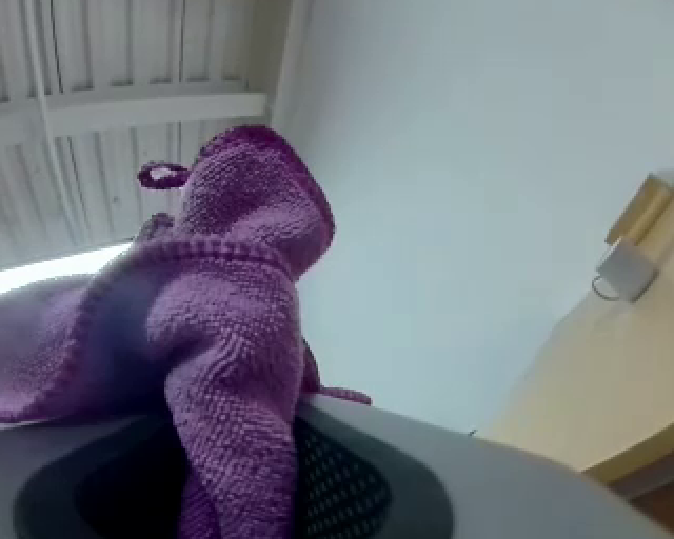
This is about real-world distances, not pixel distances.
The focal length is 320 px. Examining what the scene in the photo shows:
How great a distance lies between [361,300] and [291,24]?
1560 millimetres

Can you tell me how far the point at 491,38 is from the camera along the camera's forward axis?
3.065 ft

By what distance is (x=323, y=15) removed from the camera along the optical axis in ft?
4.435

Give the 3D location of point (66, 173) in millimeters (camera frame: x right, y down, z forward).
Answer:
(-1608, -566, 1415)

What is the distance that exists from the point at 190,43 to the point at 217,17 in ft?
0.723

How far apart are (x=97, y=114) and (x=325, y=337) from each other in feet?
6.462

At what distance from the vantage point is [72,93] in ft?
3.695

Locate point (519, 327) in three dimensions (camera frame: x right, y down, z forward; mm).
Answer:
(708, 227, 1228)

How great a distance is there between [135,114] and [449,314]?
1801 mm

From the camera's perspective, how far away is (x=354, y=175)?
161.2 centimetres

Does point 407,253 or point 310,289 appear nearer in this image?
point 407,253

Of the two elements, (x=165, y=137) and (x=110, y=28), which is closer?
(x=110, y=28)

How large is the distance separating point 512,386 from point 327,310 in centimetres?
118.4

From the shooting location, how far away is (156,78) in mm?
1425

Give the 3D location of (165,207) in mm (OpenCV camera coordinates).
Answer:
(-1260, -456, 2100)

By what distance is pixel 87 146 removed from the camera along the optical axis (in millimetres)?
1403

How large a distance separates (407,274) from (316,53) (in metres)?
1.227

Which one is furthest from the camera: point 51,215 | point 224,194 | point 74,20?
point 51,215

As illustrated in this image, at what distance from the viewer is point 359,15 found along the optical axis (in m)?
1.228

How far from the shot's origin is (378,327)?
183.5 centimetres

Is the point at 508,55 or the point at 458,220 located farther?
the point at 458,220

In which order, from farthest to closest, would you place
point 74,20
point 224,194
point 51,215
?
point 51,215
point 74,20
point 224,194

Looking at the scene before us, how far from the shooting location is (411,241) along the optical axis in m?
1.497
